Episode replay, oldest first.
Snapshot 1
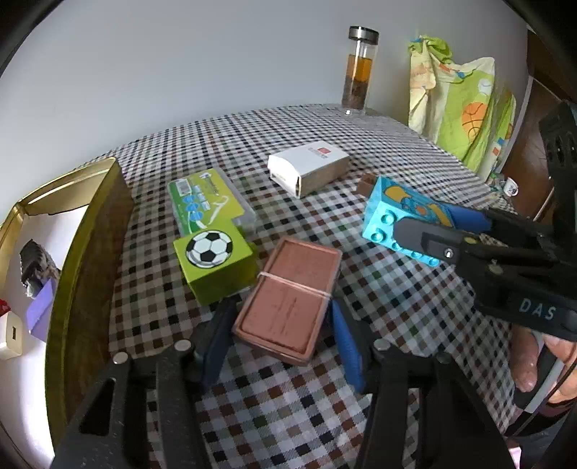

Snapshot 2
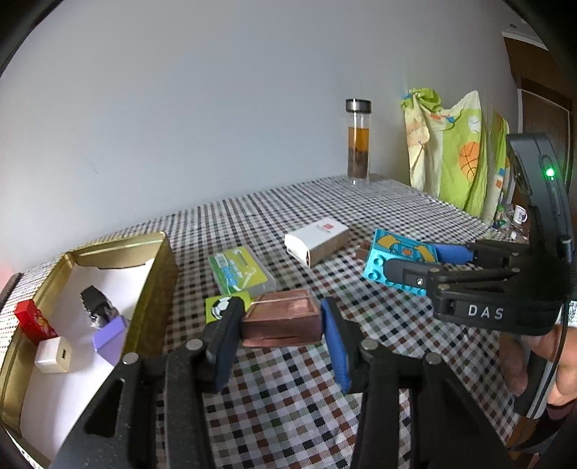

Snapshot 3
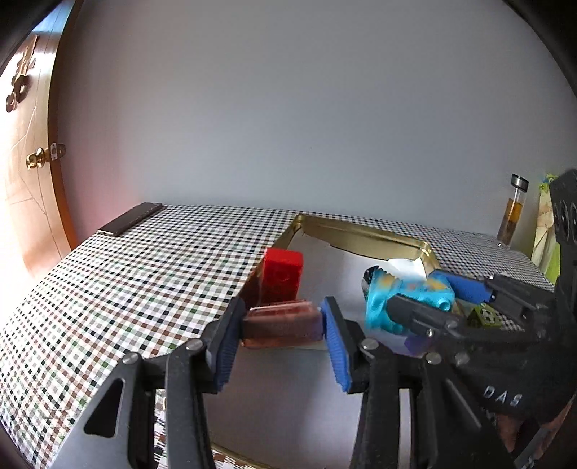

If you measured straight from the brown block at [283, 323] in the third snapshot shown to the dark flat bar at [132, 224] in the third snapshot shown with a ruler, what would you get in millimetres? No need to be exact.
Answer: Estimated: 405 millimeters.
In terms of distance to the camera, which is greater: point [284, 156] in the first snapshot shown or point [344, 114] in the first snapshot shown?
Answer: Point [344, 114] in the first snapshot shown is deeper.
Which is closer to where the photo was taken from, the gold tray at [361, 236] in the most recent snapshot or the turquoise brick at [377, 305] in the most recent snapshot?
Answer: The turquoise brick is closer to the camera.
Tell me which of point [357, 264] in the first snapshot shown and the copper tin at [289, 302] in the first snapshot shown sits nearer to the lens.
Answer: The nearer one is the copper tin at [289, 302] in the first snapshot shown.
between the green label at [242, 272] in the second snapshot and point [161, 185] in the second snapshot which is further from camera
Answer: It would be point [161, 185] in the second snapshot.
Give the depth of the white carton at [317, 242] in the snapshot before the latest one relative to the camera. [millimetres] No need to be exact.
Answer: It's about 248 millimeters away.
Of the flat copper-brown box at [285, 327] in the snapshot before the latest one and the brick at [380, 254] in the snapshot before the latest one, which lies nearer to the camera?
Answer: The flat copper-brown box sits closer.
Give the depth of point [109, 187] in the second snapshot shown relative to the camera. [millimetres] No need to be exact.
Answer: That's 338 millimeters.
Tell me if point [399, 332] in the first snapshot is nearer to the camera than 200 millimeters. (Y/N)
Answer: Y
